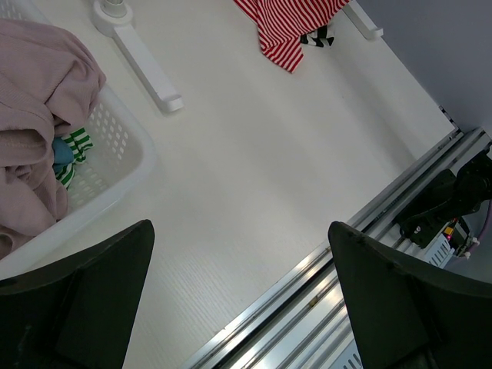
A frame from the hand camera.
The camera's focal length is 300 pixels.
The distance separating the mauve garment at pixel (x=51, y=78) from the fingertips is 25.2 centimeters.
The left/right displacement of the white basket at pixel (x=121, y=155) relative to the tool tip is 14.2 centimeters left.
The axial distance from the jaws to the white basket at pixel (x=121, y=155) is 16.6 centimeters.
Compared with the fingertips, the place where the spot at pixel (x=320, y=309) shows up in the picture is lower.
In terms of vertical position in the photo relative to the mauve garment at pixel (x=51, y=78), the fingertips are further down.
